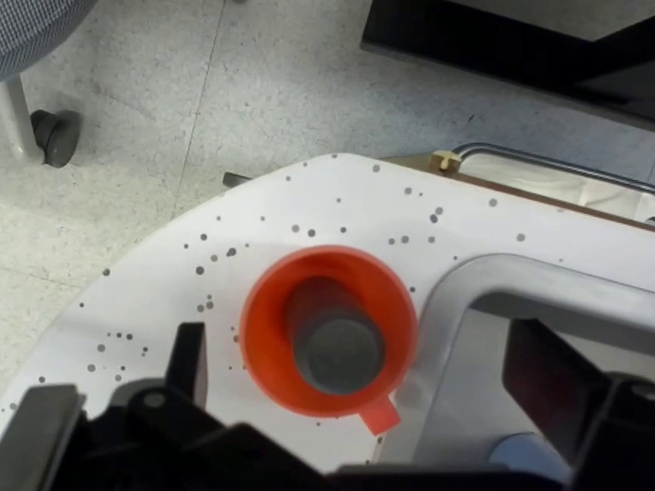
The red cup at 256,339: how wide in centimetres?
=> 5.6
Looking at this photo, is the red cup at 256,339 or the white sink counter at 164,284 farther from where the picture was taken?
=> white sink counter
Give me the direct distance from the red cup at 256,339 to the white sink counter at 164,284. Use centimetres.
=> 5.7
